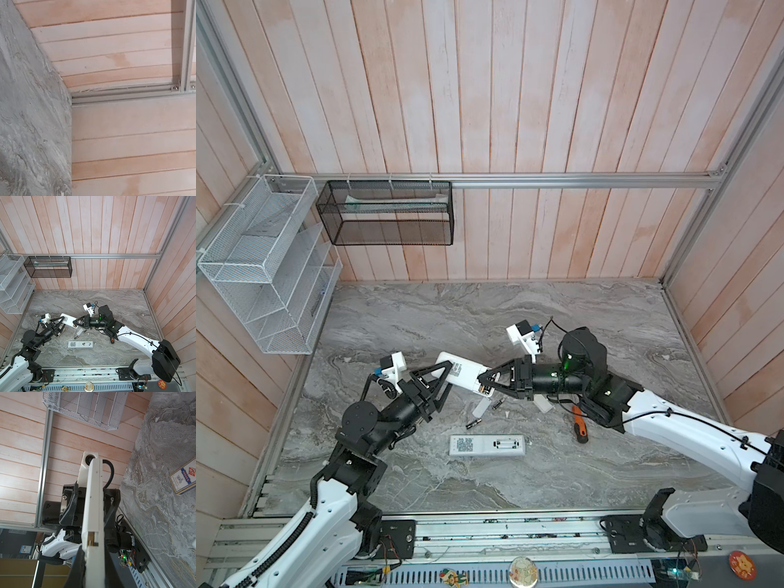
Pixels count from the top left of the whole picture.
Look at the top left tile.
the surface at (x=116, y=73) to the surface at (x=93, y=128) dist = 186 millimeters
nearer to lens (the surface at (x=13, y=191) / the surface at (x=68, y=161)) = the surface at (x=13, y=191)
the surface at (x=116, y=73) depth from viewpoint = 900 millimeters
